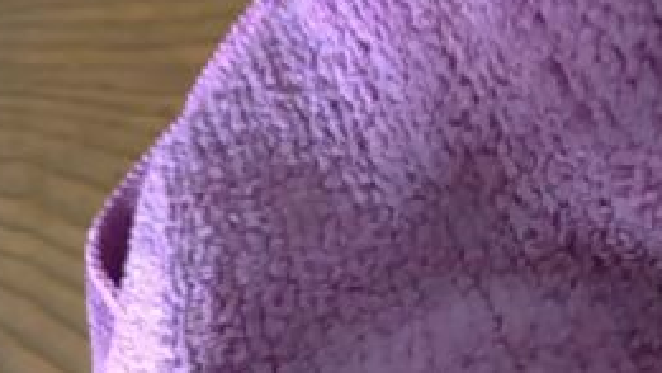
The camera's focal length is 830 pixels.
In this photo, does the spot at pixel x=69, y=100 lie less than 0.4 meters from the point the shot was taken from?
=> Yes
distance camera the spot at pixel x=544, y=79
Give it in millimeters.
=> 107 millimeters
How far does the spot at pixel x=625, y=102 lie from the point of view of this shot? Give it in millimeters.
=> 100 millimeters
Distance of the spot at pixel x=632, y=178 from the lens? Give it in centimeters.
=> 9.9 centimeters
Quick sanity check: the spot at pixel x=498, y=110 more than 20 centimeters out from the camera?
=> No
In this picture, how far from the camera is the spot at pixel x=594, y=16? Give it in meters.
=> 0.101 meters
